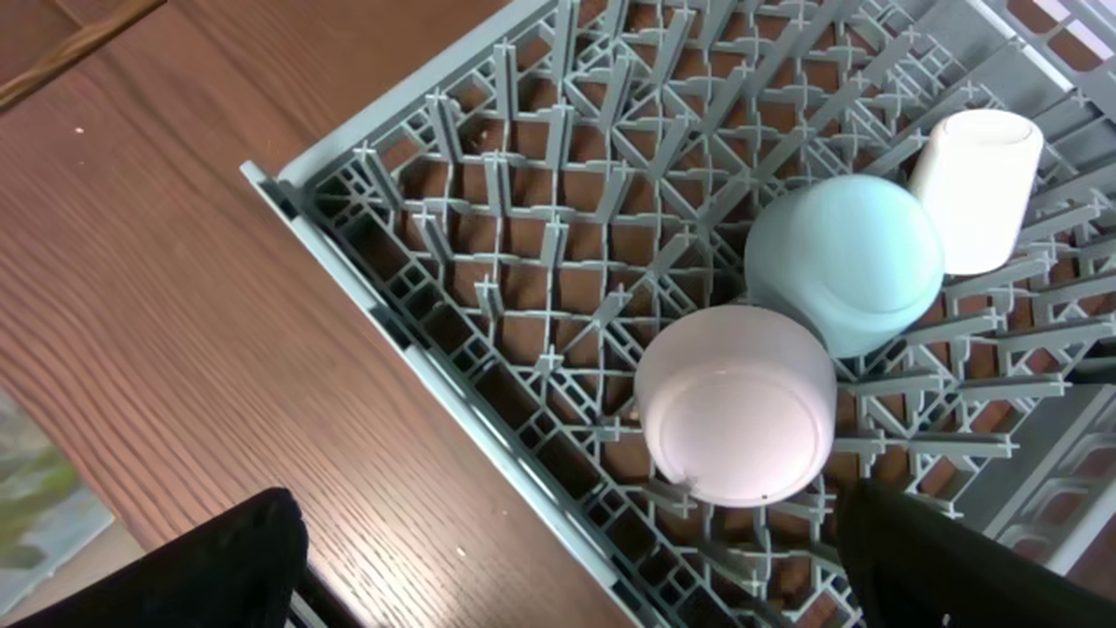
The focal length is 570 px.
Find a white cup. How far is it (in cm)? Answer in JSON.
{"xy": [979, 163], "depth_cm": 33.7}
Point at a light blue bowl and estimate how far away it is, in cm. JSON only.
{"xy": [843, 252], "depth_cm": 33.0}
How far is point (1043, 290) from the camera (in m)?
0.425
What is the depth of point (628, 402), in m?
0.386
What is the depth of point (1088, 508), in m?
0.319
